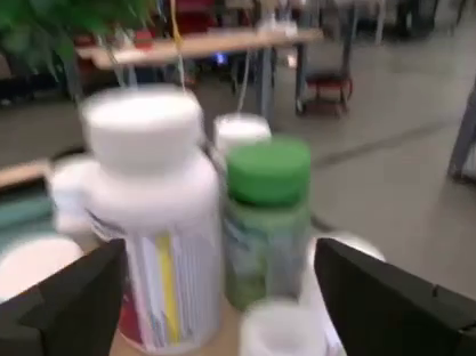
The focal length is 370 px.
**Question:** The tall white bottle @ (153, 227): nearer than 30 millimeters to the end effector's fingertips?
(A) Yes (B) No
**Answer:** B

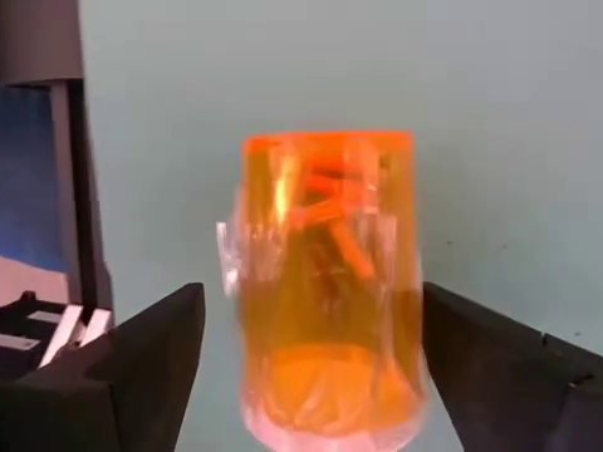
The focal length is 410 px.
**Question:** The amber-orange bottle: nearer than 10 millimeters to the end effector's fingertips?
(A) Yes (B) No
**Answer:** B

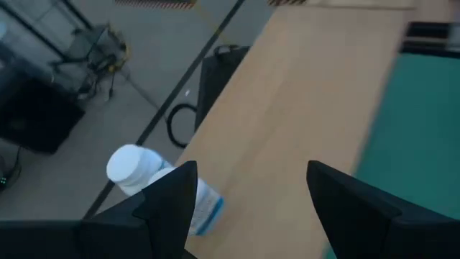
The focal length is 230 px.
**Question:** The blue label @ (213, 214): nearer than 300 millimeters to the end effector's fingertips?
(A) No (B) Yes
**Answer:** B

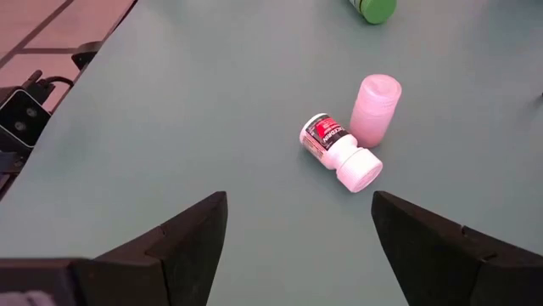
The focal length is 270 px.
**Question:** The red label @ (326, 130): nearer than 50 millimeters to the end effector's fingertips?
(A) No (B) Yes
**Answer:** A

